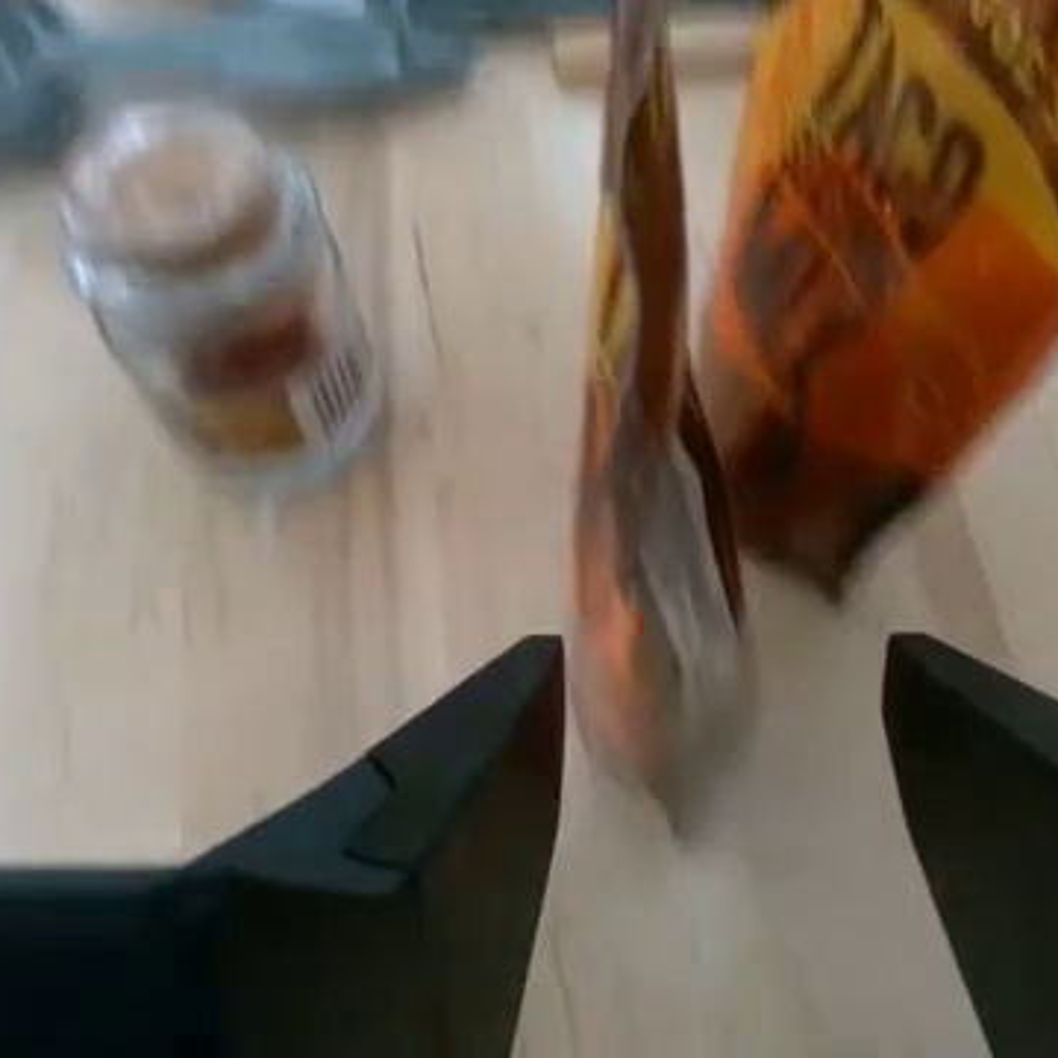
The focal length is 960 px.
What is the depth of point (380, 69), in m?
0.23
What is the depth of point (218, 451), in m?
0.17
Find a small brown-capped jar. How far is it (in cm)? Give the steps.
Position in the image: (230, 280)
Edge pixels: (140, 104), (296, 485)
Size in the image = √((296 − 140)² + (485 − 104)²) = 412 px
Real size ≈ 6.7 cm
Distance from the camera = focal length × real size / size in the image = 960 × 6.7 / 412 = 15.6 cm
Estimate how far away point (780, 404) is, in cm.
15.6
